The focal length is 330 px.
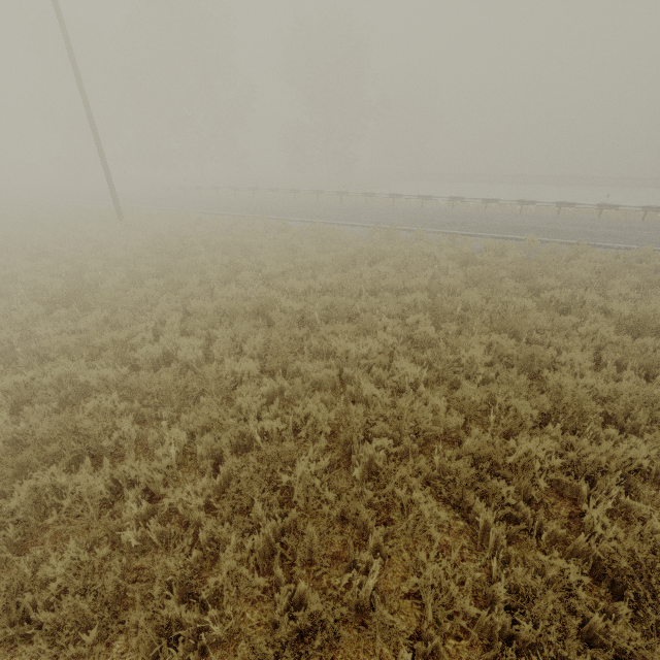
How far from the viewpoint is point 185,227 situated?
15.5 meters

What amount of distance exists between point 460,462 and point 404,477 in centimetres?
69

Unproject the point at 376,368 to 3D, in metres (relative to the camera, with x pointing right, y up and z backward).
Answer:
(0.81, -0.67, -5.72)

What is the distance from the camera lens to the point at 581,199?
33.2 metres

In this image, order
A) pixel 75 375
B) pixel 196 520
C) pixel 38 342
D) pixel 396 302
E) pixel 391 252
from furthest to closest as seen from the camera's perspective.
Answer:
pixel 391 252, pixel 396 302, pixel 38 342, pixel 75 375, pixel 196 520

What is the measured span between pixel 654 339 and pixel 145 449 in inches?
380

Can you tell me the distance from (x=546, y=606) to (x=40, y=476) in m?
5.01

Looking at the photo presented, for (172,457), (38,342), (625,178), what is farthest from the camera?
(625,178)

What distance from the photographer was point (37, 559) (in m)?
3.29

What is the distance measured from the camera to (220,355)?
244 inches

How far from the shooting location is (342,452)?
4527 mm

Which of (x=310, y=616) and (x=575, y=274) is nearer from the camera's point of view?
(x=310, y=616)

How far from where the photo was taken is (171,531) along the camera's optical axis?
315 centimetres

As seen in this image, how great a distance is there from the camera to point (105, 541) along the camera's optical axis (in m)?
3.49

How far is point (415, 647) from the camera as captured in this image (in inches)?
99.7

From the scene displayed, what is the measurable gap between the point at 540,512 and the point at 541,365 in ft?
9.88

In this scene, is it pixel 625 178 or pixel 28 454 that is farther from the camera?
pixel 625 178

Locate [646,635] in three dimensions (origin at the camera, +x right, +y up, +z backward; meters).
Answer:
(2.68, -2.60, -2.80)

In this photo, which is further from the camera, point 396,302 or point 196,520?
point 396,302

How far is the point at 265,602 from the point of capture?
119 inches

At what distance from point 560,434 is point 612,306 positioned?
16.3 feet
